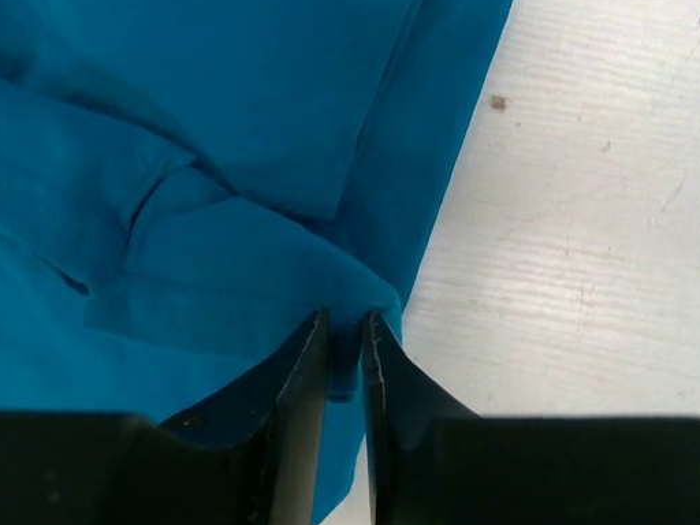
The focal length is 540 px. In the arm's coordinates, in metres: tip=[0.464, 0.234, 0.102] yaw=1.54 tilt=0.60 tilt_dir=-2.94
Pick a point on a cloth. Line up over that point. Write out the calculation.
Cloth: pixel (198, 126)
Where the gripper would land: (365, 283)
Offset right in the image ≈ -0.071 m
Offset up in the image ≈ 0.049 m
Image right, in the arm's axes = (cos(yaw), sin(yaw)) = (cos(1.54), sin(1.54)) = (0.031, 1.000)
Image up, in the arm's axes = (-sin(yaw), cos(yaw)) = (-1.000, 0.031)
Move = offset right * image right + offset up * image up = -0.071 * (0.031, 1.000) + 0.049 * (-1.000, 0.031) = (-0.051, -0.069) m
New position = tip + move = (0.464, 0.234) + (-0.051, -0.069) = (0.413, 0.165) m
Distance to move = sqrt((-0.051)^2 + (-0.069)^2) = 0.086 m
Lined up before the move (within 0.02 m)? 0.086 >= 0.02, so no
